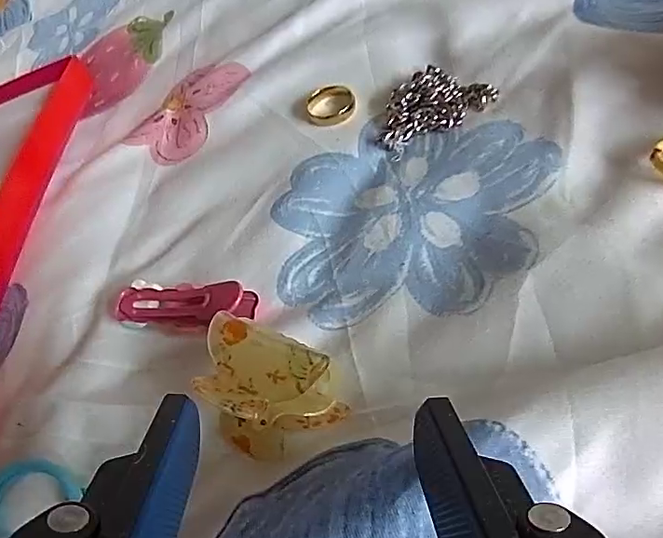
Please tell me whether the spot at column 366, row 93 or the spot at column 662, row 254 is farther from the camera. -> spot at column 366, row 93
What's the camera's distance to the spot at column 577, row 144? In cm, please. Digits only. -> 19.3
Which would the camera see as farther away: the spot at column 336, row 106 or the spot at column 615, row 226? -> spot at column 336, row 106
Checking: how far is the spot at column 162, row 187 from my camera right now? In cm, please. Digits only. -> 27.2
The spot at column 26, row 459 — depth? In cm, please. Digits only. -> 18.3
